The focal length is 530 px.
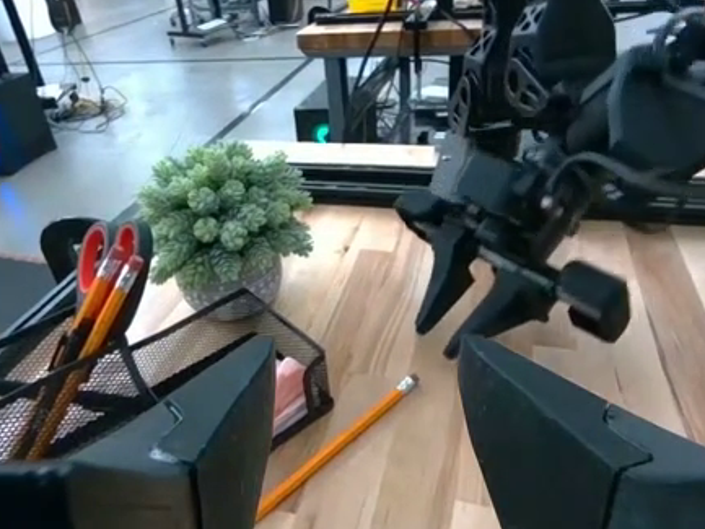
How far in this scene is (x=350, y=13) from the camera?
1.59 meters

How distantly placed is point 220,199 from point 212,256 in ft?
0.14

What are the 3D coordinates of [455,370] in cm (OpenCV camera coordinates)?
(7.6, 7.9, 39.9)

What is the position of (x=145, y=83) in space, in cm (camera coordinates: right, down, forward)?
(-170.9, -149.2, 428.7)

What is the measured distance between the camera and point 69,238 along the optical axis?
21.13 inches

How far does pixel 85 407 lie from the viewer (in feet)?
1.01

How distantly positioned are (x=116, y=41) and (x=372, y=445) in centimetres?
586.3

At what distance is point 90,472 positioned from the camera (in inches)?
1.39

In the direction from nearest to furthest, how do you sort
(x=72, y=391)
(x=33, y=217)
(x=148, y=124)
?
(x=72, y=391) < (x=33, y=217) < (x=148, y=124)

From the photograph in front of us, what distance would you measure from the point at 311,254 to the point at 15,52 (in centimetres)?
418.5

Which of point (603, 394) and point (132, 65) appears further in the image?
point (132, 65)

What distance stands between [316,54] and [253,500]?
1.61 meters

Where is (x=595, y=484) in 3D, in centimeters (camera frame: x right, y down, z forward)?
(2.9, 2.6, 6.4)

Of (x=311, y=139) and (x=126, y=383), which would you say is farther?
(x=311, y=139)

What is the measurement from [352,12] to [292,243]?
4.567 feet

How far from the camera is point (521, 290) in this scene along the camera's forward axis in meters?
0.39

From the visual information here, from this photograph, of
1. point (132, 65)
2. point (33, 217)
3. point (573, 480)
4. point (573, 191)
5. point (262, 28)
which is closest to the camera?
point (573, 480)

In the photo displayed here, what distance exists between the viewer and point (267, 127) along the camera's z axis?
324.5 cm

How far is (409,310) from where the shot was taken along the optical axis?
46.0 cm

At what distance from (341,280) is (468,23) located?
115.9cm

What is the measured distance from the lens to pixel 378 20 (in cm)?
151.3

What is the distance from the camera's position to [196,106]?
12.264 ft

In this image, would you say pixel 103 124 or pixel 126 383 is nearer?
pixel 126 383
